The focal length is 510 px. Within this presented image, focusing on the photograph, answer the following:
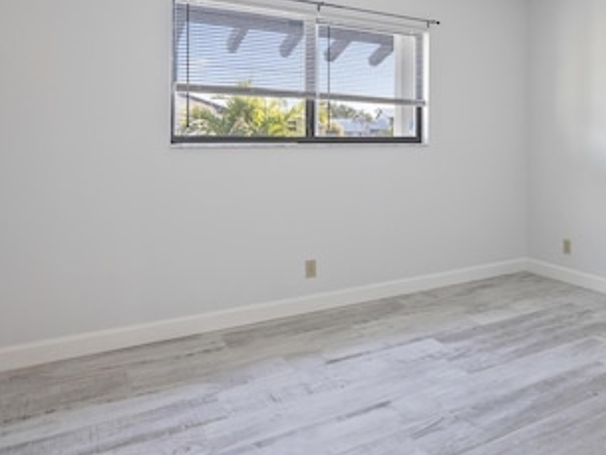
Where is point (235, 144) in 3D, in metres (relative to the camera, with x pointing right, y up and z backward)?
(-0.38, 0.53, -3.31)

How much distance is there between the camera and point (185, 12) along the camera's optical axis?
3.14 metres

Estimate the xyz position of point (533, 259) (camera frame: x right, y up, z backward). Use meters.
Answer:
(2.04, -0.29, -4.28)

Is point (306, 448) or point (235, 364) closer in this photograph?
point (306, 448)

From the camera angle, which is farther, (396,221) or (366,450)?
(396,221)

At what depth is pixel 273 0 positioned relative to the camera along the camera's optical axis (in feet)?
10.6

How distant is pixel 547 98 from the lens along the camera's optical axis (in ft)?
13.0

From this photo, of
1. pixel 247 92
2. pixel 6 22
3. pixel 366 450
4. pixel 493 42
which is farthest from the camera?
pixel 493 42

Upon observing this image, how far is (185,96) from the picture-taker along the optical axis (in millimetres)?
3215

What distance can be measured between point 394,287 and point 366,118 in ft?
4.16

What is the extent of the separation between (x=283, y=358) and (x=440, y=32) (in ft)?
8.61

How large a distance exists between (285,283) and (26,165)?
1563 millimetres

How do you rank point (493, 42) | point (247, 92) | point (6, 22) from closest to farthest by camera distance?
point (6, 22), point (247, 92), point (493, 42)

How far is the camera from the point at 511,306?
11.3 feet

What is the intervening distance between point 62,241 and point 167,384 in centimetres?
96

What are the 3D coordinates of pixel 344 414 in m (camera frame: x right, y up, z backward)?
(0.21, -0.78, -2.30)

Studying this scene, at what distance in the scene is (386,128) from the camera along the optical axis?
150 inches

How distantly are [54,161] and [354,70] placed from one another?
6.25 ft

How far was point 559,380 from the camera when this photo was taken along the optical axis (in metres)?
2.39

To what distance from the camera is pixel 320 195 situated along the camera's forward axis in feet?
11.7

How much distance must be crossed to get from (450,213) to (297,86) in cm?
158

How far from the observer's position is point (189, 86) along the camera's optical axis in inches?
125
